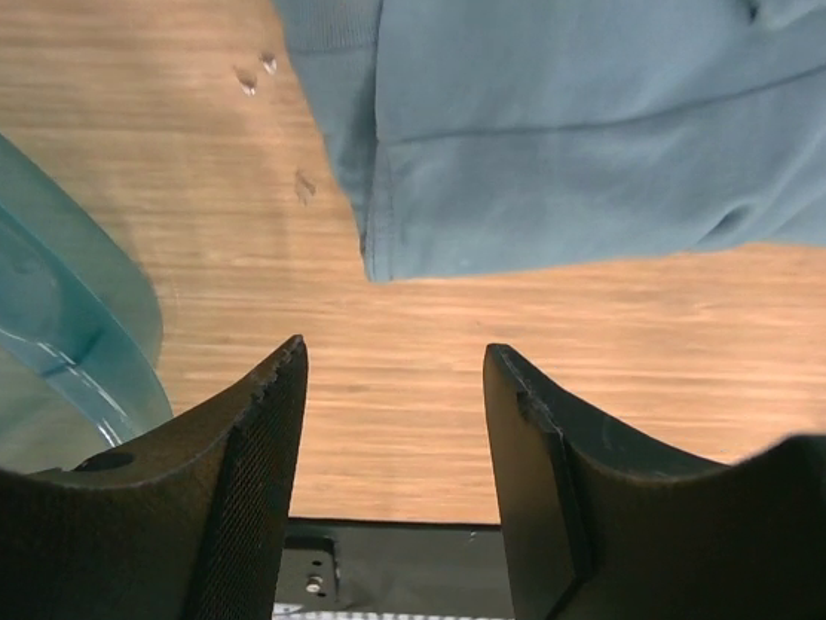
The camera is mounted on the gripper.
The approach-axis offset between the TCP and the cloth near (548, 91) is 8 cm.
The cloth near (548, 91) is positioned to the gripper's right.
